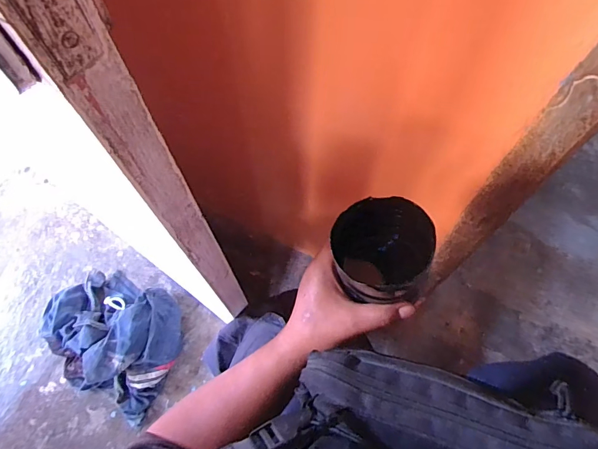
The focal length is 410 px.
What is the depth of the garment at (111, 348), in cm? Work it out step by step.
Edge pixels: (49, 301), (169, 370)
True size ≈ 31.2 cm
Apparent size = √((169 − 49)² + (370 − 301)²) = 138 px
Distance from the camera = focal length × true size / apparent size = 410 × 31.2 / 138 = 92.7 cm
